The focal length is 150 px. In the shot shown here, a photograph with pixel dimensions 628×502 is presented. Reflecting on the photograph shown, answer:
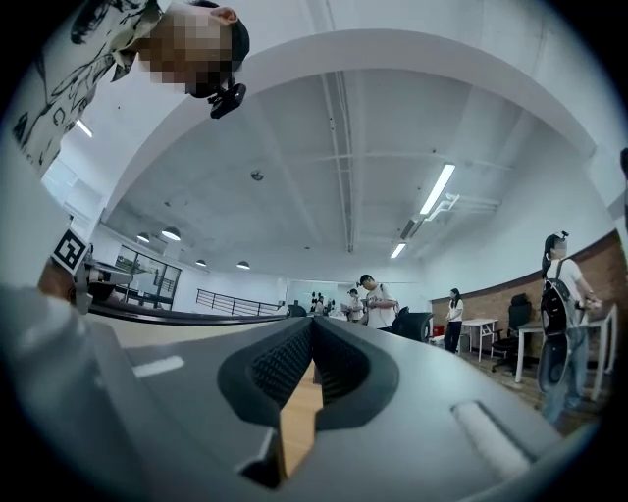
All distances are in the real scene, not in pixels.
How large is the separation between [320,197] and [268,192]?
1.306m

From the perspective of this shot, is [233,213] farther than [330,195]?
Yes

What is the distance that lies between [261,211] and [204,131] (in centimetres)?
258.6

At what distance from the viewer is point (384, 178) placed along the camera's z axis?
8.477 ft

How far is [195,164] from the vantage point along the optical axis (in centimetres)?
261.7

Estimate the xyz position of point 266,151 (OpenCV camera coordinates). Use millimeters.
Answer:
(-890, -1773, 2407)

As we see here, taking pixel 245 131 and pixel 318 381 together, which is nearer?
pixel 318 381

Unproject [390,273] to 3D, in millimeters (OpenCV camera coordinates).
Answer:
(2964, 1021, 5428)

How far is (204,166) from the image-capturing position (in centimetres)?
269.9

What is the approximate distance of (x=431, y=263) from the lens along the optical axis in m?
4.515

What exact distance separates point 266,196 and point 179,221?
4.591 metres

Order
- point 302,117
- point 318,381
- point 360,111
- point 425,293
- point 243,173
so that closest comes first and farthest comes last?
1. point 318,381
2. point 360,111
3. point 302,117
4. point 243,173
5. point 425,293

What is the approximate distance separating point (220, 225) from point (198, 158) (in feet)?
10.203

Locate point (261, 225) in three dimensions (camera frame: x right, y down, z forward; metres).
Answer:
(-1.857, -0.776, 5.012)

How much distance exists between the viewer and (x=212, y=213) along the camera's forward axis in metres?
4.416

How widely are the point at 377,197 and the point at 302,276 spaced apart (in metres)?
4.357

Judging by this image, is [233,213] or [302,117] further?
[233,213]

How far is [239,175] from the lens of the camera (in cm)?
299.7

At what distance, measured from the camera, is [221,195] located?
143.28 inches

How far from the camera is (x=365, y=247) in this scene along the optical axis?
5707 millimetres

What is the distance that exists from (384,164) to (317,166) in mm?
1235

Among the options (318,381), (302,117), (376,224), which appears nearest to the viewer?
(318,381)

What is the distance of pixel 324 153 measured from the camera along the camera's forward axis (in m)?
2.389
